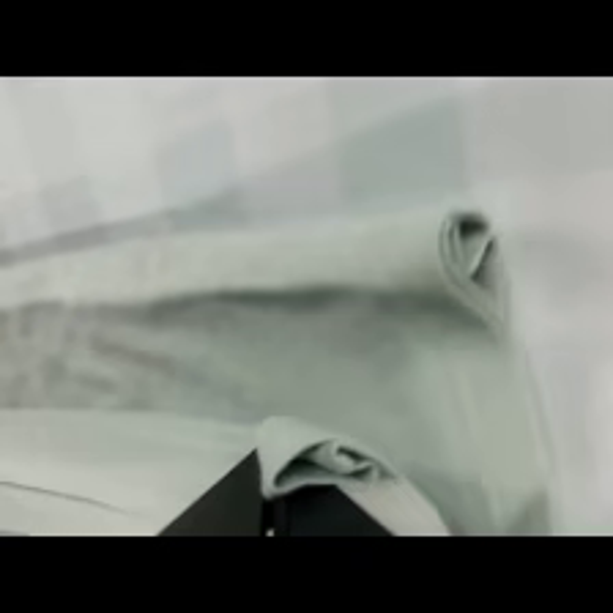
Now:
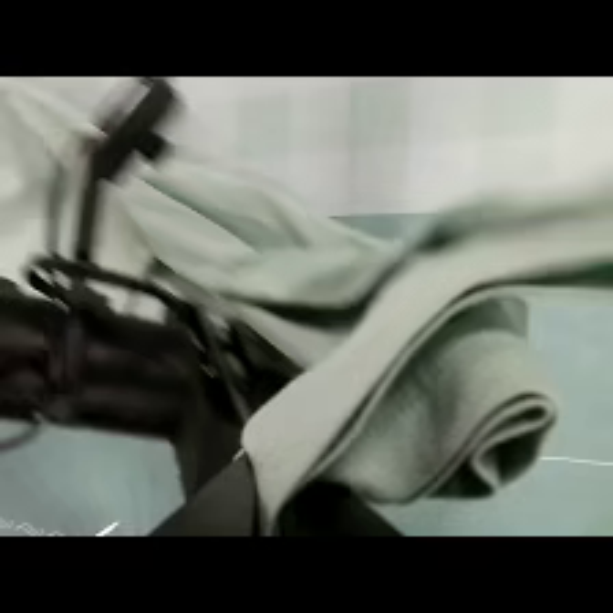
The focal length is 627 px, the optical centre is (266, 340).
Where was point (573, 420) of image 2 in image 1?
out of view
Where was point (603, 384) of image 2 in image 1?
out of view
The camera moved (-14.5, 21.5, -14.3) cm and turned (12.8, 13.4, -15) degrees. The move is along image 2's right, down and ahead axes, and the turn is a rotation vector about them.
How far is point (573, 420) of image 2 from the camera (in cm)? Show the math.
In image 1: out of view, so can't triangulate
Estimated depth ≈ 34.0 cm
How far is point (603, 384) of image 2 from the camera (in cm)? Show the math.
In image 1: out of view, so can't triangulate
Estimated depth ≈ 33.3 cm
